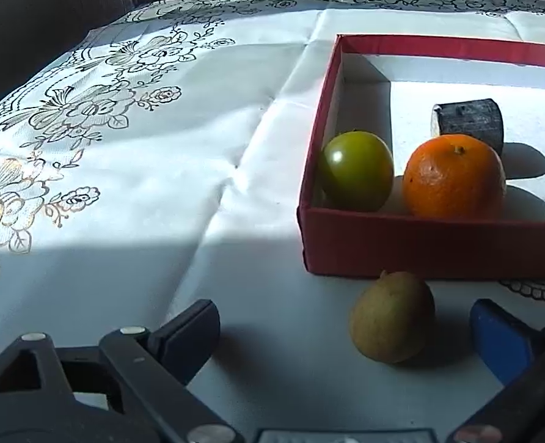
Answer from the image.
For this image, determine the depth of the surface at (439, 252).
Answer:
155 mm
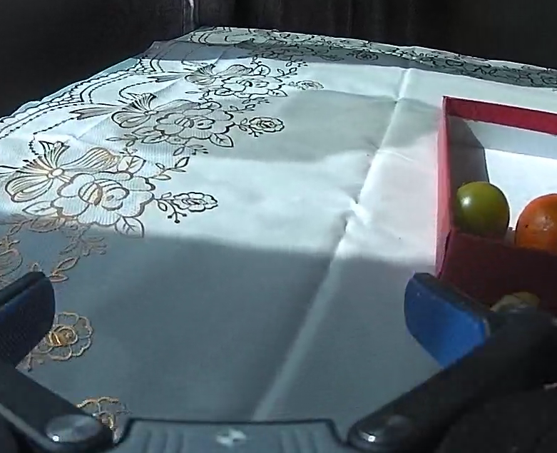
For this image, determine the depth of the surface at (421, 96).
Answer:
470 mm
